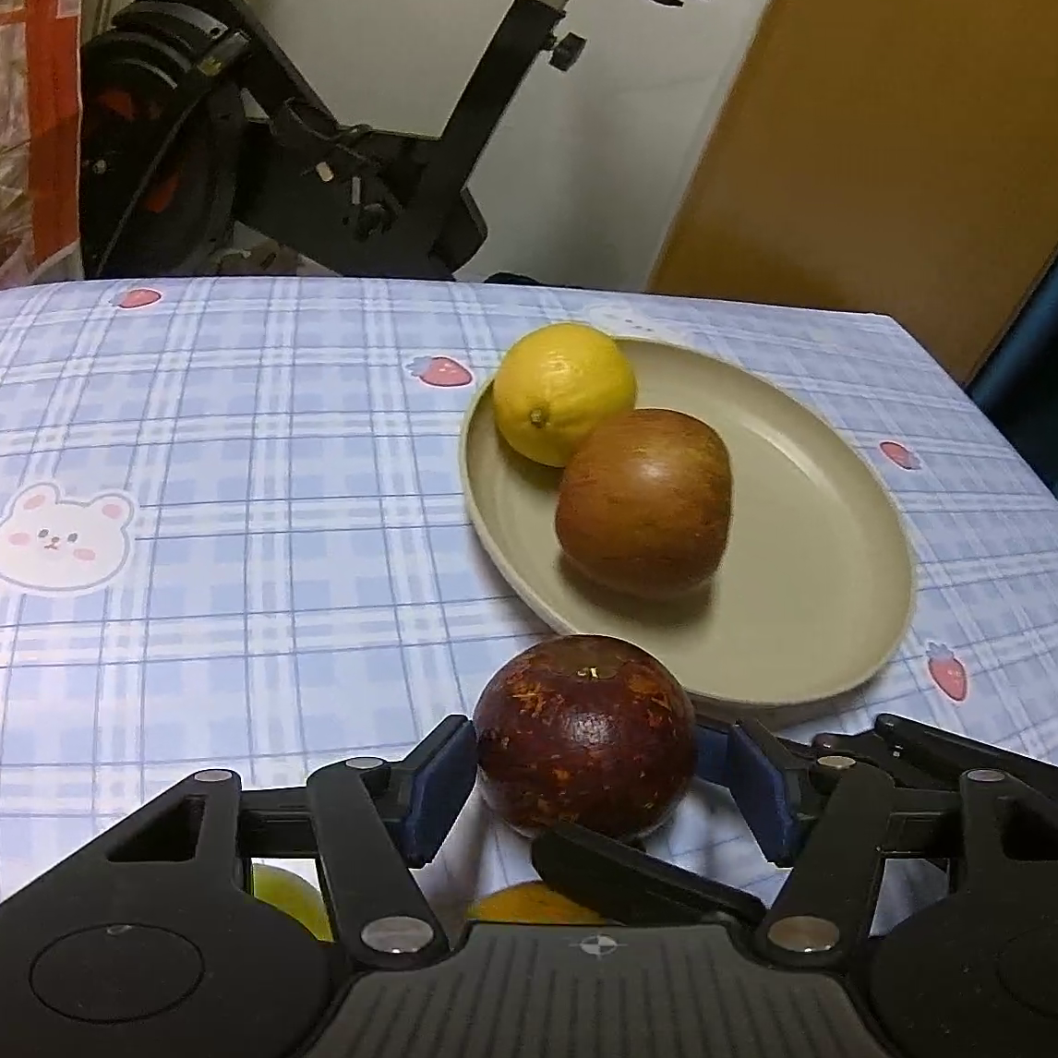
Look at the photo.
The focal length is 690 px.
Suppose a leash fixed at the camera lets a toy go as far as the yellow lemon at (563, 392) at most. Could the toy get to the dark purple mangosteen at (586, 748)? yes
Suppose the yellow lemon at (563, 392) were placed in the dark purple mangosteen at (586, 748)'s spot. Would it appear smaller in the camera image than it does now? no
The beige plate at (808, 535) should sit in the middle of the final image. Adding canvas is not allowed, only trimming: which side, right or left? left
